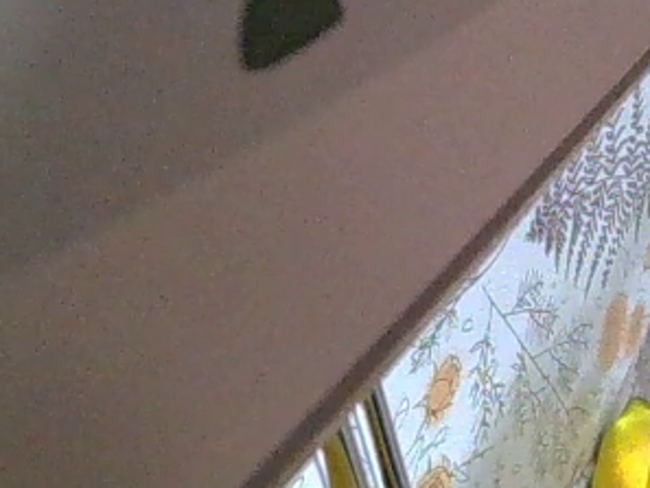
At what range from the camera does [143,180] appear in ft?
0.172

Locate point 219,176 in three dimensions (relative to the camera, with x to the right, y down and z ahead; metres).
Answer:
(-0.007, -0.004, 0.056)

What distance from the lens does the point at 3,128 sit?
47 mm

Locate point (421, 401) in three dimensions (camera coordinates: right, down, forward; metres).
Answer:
(0.028, 0.045, 0.242)

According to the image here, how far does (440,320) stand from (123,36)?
0.657 feet

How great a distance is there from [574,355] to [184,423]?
12.67 inches

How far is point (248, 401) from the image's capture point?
0.192 feet

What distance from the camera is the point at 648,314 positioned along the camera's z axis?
449 millimetres

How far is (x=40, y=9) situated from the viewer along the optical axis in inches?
1.87

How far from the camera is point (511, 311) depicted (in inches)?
11.24

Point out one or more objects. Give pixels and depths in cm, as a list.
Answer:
- shackle (377, 469): 8.3 cm

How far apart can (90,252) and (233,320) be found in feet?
0.036

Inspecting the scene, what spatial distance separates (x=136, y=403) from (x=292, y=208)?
0.056 feet

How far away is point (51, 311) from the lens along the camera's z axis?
1.93 inches

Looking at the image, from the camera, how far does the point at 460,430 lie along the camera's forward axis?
26.9 centimetres
